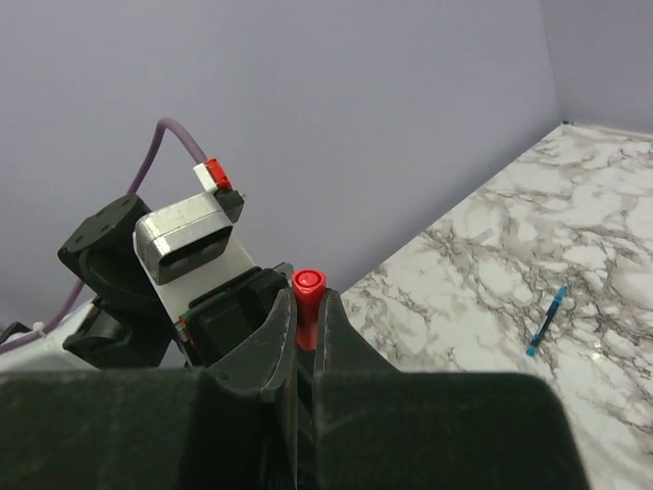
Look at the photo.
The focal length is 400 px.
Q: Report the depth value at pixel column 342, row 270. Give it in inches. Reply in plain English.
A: The image puts pixel column 342, row 270 at a depth of 31.4 inches.
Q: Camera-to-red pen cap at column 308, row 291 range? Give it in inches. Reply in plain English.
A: Judging by eye, the red pen cap at column 308, row 291 is 5.0 inches from the camera.
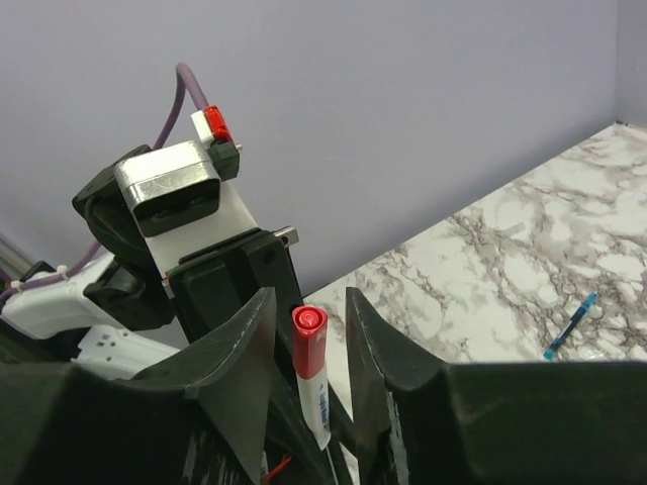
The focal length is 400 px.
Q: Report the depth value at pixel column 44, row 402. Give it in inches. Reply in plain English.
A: The image puts pixel column 44, row 402 at a depth of 1.3 inches.
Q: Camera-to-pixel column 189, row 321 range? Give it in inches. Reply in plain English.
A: Judging by eye, pixel column 189, row 321 is 7.9 inches from the camera.
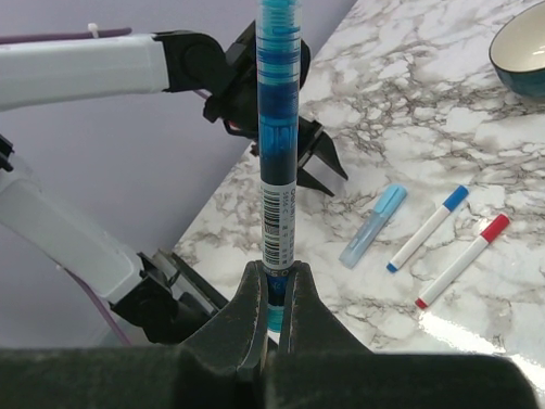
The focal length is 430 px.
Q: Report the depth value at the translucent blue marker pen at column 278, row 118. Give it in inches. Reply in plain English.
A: The image puts the translucent blue marker pen at column 278, row 118 at a depth of 4.0 inches.
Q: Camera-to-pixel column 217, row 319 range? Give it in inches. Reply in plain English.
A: Judging by eye, pixel column 217, row 319 is 3.7 inches from the camera.
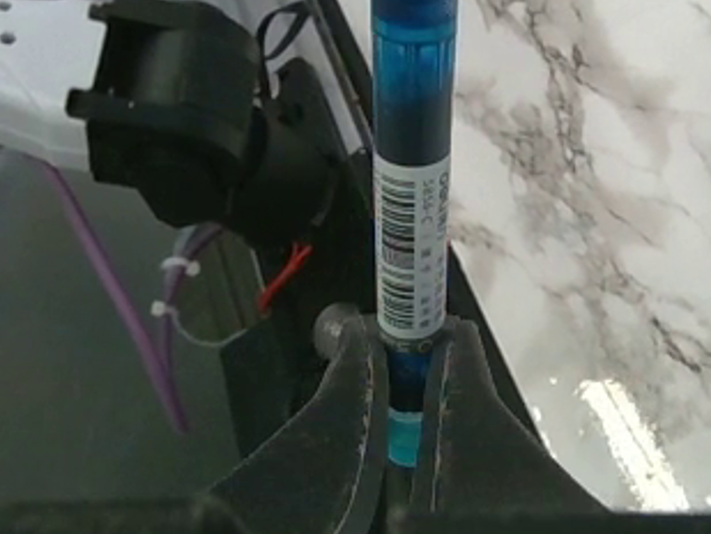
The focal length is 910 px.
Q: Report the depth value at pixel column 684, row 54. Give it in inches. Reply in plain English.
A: The image puts pixel column 684, row 54 at a depth of 15.6 inches.
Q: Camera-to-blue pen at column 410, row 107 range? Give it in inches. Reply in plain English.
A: Judging by eye, the blue pen at column 410, row 107 is 4.1 inches from the camera.
